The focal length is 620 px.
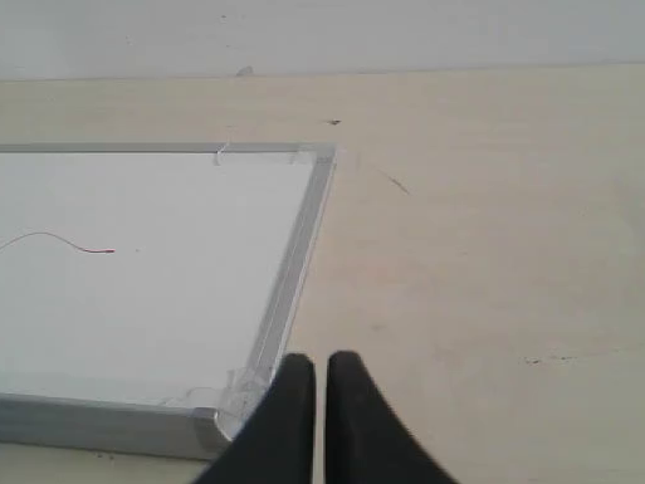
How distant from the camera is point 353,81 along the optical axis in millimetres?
649

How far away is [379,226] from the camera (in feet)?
1.437

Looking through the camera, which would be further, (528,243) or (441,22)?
(441,22)

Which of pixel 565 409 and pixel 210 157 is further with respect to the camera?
pixel 210 157

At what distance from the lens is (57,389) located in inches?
13.62

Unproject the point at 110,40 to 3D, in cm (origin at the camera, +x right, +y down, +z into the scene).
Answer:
(-23.5, -22.3, 68.8)

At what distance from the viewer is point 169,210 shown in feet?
1.574

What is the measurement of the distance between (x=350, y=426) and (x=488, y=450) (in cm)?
22.6

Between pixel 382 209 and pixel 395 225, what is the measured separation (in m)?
0.023

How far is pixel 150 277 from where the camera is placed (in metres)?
0.416

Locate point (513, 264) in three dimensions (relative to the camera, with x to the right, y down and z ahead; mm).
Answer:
(121, 14, 392)

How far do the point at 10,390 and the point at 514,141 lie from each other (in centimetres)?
40.6

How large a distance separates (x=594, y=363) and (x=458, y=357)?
6.9cm

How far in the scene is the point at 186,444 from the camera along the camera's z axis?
0.301 m

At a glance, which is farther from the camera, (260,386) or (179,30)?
(179,30)

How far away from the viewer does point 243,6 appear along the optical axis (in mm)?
637

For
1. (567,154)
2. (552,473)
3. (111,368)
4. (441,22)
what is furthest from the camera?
(441,22)

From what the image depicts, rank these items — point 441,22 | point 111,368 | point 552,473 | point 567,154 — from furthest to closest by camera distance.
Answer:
point 441,22 → point 567,154 → point 111,368 → point 552,473

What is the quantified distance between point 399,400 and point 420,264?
10.9cm

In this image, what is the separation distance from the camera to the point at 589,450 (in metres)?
0.286

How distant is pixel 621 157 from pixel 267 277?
28.8 centimetres

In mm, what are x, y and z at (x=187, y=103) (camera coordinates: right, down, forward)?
(-140, -144, 643)

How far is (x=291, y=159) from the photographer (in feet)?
1.725
